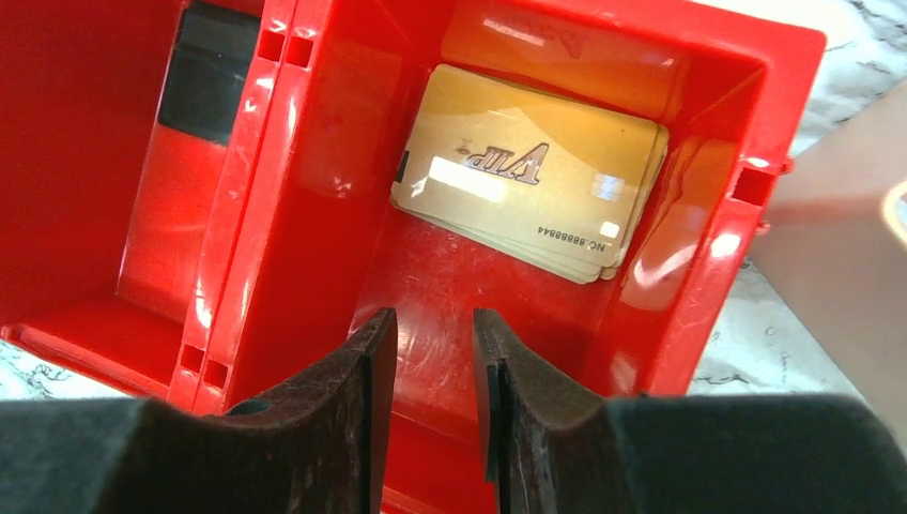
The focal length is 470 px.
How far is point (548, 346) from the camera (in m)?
0.187
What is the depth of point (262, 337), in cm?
13.6
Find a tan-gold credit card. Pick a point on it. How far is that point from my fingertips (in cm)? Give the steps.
Where the fingertips would meet: at (435, 317), depth ≈ 14.9 cm
Tan-gold credit card: at (527, 163), depth ≈ 17.4 cm
Ahead = object depth - fingertip depth = 17.4 - 14.9 = 2.5 cm
Right of the fingertips ≈ 3.3 cm
Down from the fingertips ≈ -5.5 cm
Straight-line distance = √(ahead² + right² + down²) = √(2.5² + 3.3² + (-5.5)²) = 6.9 cm
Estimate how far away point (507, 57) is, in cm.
15.3
